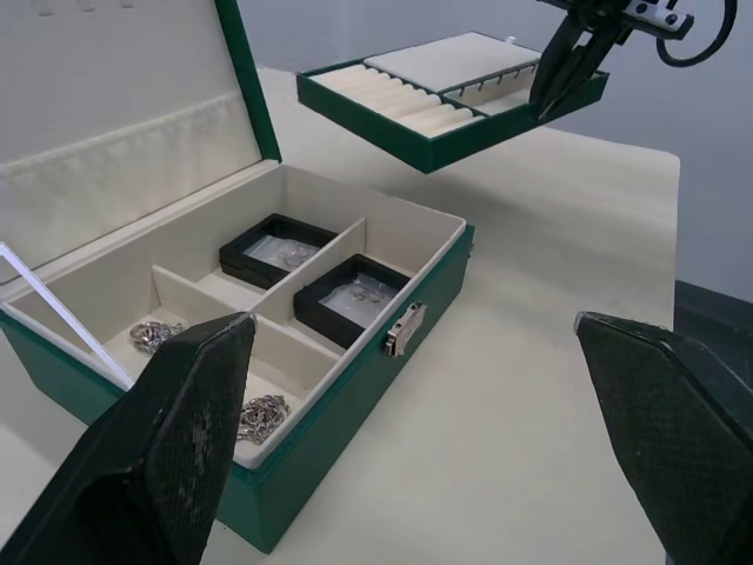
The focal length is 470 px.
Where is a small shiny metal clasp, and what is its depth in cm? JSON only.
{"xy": [402, 327], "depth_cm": 23.4}
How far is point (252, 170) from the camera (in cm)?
35.4
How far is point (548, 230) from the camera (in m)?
0.442
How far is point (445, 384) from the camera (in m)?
0.284
